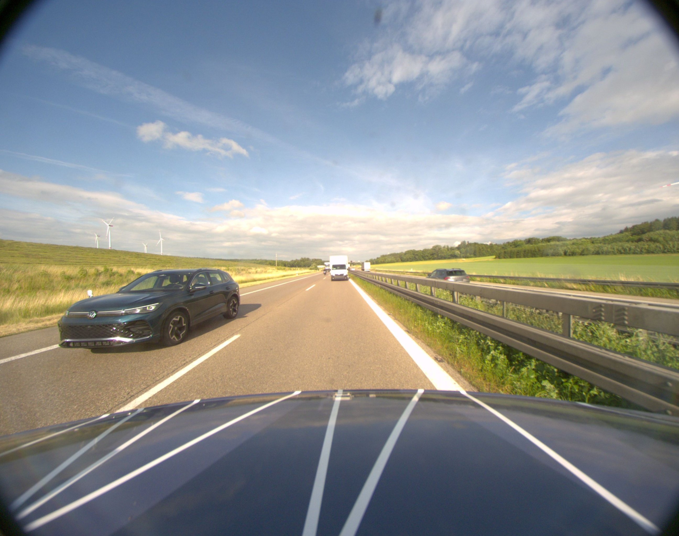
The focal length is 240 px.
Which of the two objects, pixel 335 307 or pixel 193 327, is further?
pixel 335 307

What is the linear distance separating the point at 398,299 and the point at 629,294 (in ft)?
46.6

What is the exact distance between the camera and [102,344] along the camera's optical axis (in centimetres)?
419

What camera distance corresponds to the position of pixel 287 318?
8.01 meters

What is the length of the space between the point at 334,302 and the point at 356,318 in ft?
12.7

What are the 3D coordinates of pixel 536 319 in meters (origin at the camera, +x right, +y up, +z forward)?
(2.37, -0.60, 2.89)

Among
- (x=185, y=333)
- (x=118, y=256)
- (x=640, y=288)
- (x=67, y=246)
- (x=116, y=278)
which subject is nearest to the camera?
(x=185, y=333)

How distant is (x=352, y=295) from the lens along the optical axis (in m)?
14.3

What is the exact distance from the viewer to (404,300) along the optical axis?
8.25m

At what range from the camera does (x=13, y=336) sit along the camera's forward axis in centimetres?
688

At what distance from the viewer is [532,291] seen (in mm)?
15988

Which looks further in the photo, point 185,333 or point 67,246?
point 67,246

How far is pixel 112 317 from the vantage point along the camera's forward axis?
13.9 feet

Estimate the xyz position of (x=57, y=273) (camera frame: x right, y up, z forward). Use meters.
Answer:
(-29.39, -0.24, 24.70)

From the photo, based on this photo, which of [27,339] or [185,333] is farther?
[27,339]

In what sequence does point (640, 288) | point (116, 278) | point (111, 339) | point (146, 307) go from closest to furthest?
point (111, 339) < point (146, 307) < point (640, 288) < point (116, 278)

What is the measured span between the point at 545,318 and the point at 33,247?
74145mm

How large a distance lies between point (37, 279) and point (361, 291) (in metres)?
28.3

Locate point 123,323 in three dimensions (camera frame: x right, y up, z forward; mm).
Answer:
(-3894, -953, 4272)

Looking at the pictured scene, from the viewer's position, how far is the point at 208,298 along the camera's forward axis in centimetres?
638

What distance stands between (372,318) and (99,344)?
634 cm

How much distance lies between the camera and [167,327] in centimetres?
482

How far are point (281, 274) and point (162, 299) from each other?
47.1 meters
